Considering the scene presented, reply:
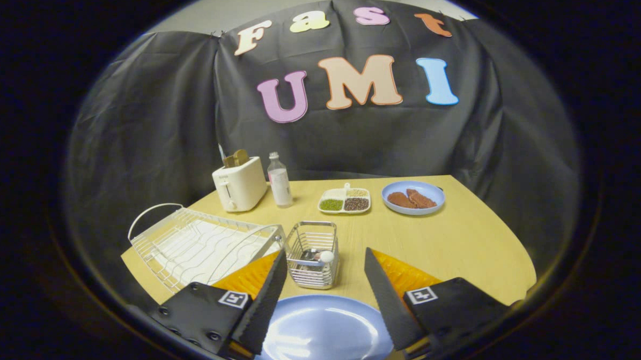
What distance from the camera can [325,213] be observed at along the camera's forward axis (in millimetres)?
496

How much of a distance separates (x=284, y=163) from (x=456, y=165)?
2.957ft

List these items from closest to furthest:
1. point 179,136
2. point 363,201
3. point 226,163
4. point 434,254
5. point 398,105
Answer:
point 434,254 < point 363,201 < point 226,163 < point 398,105 < point 179,136

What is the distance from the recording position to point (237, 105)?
0.92m

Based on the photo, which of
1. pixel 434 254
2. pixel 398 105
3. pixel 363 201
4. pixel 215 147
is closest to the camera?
pixel 434 254

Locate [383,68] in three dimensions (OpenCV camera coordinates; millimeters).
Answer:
(288, -602, 617)

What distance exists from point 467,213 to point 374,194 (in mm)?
315

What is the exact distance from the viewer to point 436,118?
622 mm

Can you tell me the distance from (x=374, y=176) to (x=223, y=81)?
120.9cm

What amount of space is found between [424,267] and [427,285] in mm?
245

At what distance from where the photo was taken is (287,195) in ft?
1.81

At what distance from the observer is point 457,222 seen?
0.33 meters

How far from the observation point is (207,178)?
3.150 feet

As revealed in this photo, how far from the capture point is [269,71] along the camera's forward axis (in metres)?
0.78

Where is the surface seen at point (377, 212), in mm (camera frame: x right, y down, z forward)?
(156, 102, 457)

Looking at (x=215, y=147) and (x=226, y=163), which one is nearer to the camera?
(x=226, y=163)

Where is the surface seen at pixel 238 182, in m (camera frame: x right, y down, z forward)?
(-0.265, 0.009, 0.529)

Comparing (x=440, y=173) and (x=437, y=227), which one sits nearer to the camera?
(x=437, y=227)

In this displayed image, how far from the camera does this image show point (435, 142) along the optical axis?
65.6cm

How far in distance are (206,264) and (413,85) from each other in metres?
1.05

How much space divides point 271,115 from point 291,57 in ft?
1.34

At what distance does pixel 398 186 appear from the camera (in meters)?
0.56
